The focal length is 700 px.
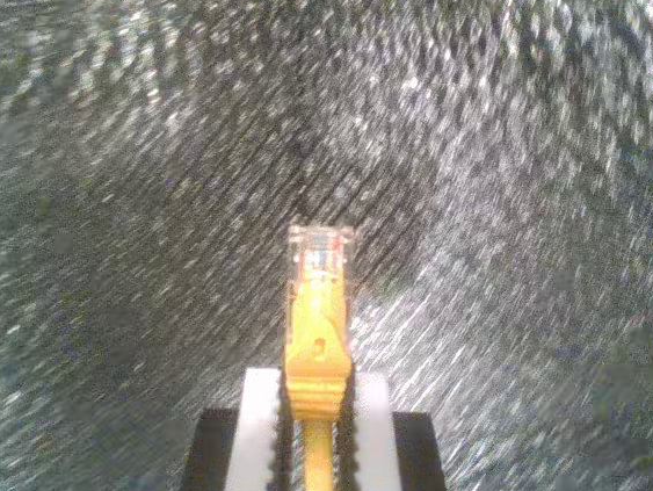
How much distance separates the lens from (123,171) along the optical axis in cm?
30.4

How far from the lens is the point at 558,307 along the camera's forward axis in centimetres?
31.8

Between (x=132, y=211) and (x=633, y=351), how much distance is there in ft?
0.757

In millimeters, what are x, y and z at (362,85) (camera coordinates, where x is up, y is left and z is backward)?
(68, -15, -301)

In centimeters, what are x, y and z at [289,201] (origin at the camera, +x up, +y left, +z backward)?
(1.9, 1.6, -30.7)

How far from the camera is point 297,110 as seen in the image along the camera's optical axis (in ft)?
0.991

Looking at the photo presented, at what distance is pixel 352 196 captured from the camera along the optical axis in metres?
0.308

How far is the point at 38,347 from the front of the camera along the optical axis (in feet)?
1.032

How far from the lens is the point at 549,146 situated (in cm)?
30.6

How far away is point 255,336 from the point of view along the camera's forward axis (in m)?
0.316

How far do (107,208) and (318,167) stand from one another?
0.305ft

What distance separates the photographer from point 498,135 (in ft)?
1.002

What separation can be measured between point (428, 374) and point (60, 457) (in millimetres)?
170

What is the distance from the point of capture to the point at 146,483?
323 millimetres

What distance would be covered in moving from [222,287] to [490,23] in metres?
0.161

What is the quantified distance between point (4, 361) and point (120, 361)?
0.051 meters

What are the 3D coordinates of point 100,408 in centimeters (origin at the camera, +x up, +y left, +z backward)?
(-7.3, 10.1, -31.9)
